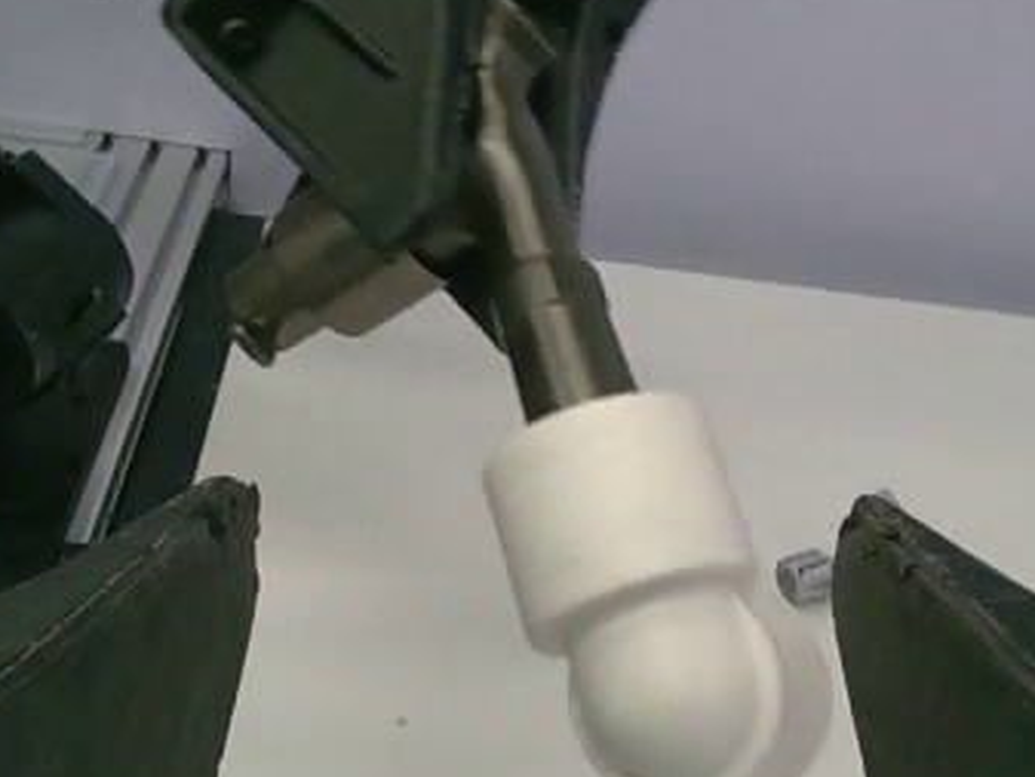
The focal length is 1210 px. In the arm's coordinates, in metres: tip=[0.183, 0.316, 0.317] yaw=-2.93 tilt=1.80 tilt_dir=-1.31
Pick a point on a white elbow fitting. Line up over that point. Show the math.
White elbow fitting: at (695, 677)
Spot straight below the gripper: below the image
Gap right in the image ≈ 0.025 m
Gap up in the image ≈ -0.005 m (measured in the arm's xy plane; from this camera angle, the point appears above the landing spot)
Image right, in the arm's axes = (cos(yaw), sin(yaw)) = (cos(-2.93), sin(-2.93)) = (-0.978, -0.210)
Image up, in the arm's axes = (-sin(yaw), cos(yaw)) = (0.210, -0.978)
Move = gap right × image right + gap up × image up = 0.025 × (-0.978, -0.210) + (-0.005) × (0.210, -0.978) = (-0.025, 0.000) m
New position = tip + move = (0.183, 0.316) + (-0.025, 0.000) = (0.158, 0.316) m
Length of the move = √((-0.025)² + 0.000²) = 0.025 m
Lined up before the move (within 0.02 m)? 0.025 ≥ 0.02, so no
